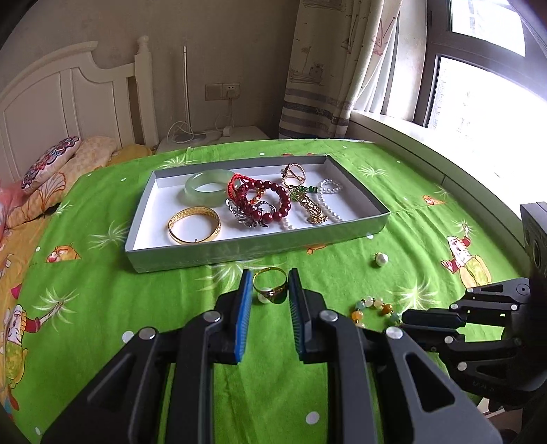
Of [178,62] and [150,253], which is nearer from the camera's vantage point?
[150,253]

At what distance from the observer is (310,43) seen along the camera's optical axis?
2.040 feet

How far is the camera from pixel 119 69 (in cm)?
59.7

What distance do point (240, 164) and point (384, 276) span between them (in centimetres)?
25.2

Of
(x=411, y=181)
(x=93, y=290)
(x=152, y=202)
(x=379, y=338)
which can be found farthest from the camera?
(x=411, y=181)

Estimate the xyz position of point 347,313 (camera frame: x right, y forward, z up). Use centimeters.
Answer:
(6.5, 16.8, -8.0)

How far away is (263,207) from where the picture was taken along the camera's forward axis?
0.887 ft

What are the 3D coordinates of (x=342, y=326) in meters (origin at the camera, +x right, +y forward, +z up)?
(0.026, 0.072, -0.040)

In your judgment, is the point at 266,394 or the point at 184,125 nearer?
the point at 266,394

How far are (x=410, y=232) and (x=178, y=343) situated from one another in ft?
0.973

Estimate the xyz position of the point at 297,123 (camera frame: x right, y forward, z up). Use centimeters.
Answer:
(10.0, 81.6, 40.5)

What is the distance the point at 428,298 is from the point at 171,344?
0.765ft

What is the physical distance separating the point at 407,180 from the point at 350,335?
429 mm

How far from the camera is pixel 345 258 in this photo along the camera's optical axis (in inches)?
8.56

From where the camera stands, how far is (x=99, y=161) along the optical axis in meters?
0.642

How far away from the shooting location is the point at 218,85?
2.892 feet

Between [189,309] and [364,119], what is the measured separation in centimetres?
70.7

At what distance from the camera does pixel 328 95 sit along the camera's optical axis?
0.730m

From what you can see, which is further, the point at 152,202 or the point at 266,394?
the point at 152,202

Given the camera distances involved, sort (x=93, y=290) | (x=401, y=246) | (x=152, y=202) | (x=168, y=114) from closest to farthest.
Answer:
(x=93, y=290) < (x=401, y=246) < (x=152, y=202) < (x=168, y=114)

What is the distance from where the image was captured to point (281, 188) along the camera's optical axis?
27.7cm

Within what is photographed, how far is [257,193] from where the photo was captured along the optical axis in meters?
0.283

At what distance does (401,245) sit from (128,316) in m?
0.307
